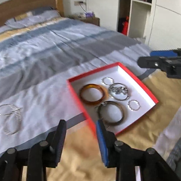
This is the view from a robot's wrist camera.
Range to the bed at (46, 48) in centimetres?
55.2
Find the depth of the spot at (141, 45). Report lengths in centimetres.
57.8
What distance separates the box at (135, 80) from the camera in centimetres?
35.3
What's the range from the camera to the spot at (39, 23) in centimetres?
108.4
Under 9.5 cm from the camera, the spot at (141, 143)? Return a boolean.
False
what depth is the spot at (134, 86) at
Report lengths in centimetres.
36.4
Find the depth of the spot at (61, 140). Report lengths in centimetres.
8.7
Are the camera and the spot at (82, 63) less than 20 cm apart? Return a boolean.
False
